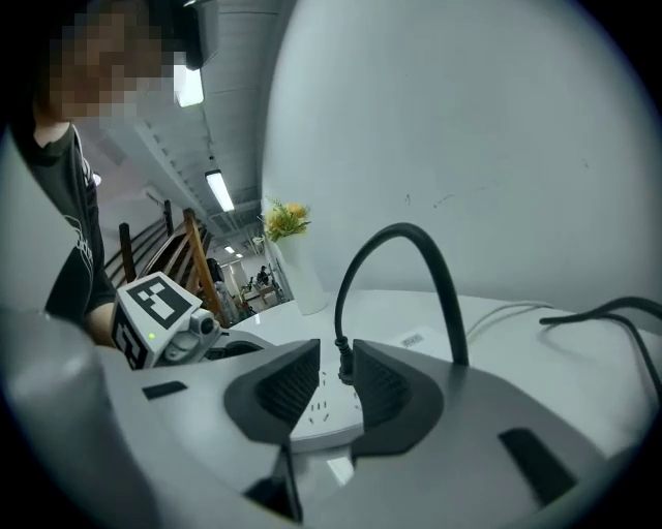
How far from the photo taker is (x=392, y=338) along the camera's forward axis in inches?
8.69

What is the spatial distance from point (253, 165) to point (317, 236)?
215.9cm

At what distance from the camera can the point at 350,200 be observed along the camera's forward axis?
1.619 ft

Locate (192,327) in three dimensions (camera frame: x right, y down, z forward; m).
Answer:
(-0.141, 0.064, 0.123)

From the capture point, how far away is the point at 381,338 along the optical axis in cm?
23.3

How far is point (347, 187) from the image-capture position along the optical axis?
483mm

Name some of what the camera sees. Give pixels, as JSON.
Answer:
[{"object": "plug", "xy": [344, 363]}]

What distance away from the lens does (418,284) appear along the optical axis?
1.153ft

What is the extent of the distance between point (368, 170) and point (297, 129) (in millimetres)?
564

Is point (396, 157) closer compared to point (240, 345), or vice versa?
point (240, 345)

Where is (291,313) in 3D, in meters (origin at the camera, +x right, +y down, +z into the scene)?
(-0.140, 0.174, 0.528)

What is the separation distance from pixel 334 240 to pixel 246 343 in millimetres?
562

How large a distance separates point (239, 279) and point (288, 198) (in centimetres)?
315.9

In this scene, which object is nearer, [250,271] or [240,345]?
[240,345]

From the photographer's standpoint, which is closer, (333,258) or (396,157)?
(396,157)

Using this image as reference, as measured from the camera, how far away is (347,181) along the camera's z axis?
473 millimetres

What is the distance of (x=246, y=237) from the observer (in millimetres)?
3533

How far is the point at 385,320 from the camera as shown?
0.28 metres
